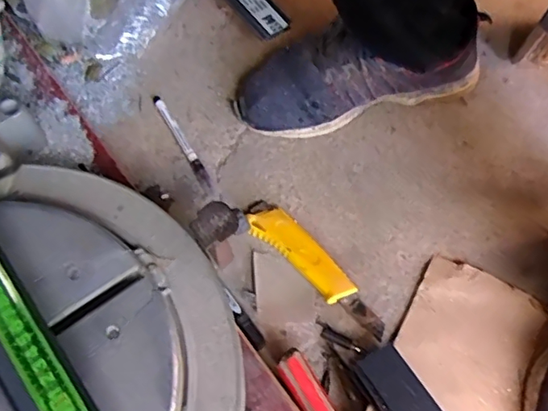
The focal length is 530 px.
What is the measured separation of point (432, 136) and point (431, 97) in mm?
47

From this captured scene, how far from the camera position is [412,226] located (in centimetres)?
56.2

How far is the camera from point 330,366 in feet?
1.587

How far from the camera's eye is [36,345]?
1.100 feet

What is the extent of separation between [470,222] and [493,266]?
0.170ft

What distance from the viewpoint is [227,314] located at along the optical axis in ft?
1.361

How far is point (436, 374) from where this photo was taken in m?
0.481

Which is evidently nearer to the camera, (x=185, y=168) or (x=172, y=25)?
(x=185, y=168)

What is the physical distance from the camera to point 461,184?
1.932 ft

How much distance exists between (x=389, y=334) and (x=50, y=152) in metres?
0.371

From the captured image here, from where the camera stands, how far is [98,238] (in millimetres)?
417

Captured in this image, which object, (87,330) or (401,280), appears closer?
(87,330)

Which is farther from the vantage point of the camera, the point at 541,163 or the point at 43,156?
the point at 541,163

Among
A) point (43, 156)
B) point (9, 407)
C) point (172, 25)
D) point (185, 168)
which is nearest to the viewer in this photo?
point (9, 407)

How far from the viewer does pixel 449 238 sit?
0.554 m

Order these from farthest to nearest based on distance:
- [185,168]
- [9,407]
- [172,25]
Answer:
[172,25], [185,168], [9,407]

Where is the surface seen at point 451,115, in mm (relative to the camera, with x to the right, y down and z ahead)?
(211, -107, 629)

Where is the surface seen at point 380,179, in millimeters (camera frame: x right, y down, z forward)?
(119, -29, 589)

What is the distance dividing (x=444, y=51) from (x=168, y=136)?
301mm

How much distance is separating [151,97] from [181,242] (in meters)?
0.238

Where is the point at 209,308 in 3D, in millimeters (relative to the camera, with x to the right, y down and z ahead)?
(-50, 80, 414)

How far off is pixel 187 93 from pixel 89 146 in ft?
0.437

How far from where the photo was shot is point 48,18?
1.882 feet
